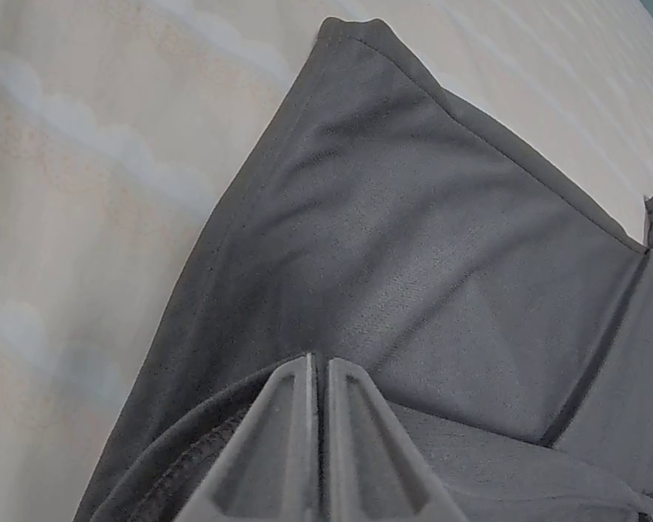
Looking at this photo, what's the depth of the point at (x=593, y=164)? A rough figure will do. 31cm.
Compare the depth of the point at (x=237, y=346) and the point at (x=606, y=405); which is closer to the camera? The point at (x=237, y=346).
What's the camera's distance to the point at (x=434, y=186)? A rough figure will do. 19cm.
